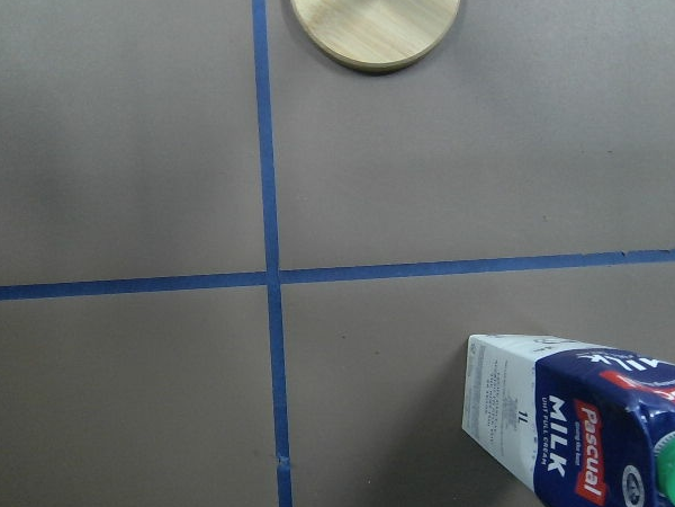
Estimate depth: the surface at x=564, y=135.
about 396 mm
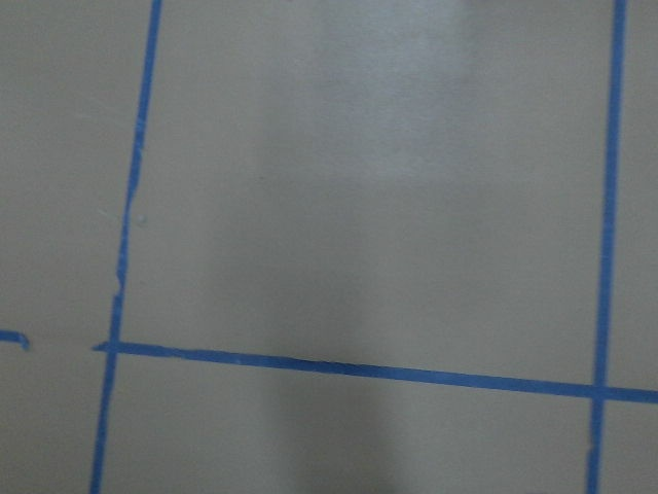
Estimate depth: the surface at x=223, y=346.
about 403 mm
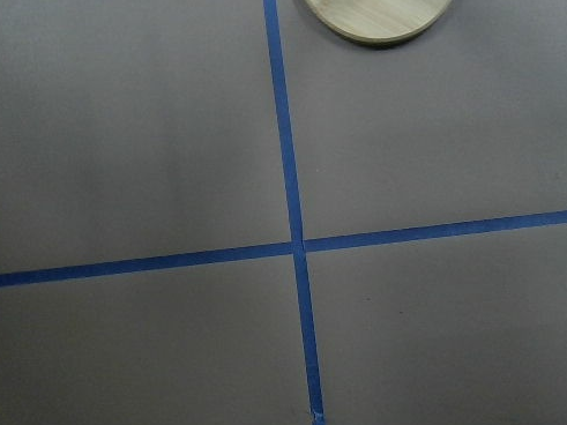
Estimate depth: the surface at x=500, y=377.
about 409 mm
